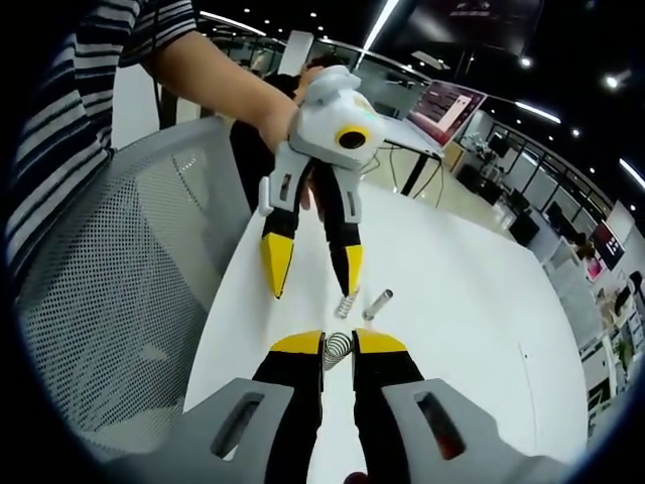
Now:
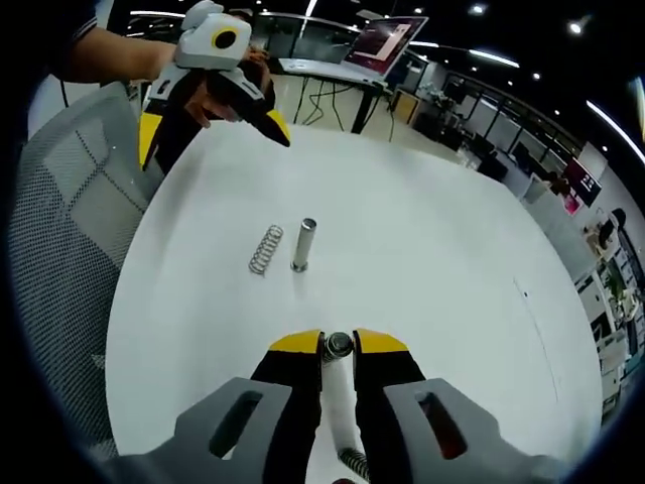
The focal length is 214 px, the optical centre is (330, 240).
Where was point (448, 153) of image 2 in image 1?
[486, 208]
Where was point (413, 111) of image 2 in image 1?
[458, 160]
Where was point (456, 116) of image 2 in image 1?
[497, 169]
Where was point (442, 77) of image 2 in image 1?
[488, 127]
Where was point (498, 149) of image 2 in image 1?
[533, 207]
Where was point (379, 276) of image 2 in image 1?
[419, 329]
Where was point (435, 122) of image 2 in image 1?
[477, 174]
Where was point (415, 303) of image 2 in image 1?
[440, 351]
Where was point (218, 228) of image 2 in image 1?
[308, 275]
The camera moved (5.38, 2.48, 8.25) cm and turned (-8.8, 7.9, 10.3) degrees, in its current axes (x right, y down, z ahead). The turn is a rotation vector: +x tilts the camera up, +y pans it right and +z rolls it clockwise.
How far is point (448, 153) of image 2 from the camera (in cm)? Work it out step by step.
In image 1: (486, 208)
Lens distortion: too large to triangulate
Depth ≈ 382.2 cm
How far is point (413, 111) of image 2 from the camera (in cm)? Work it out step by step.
In image 1: (458, 160)
Lens distortion: too large to triangulate
Depth ≈ 397.1 cm
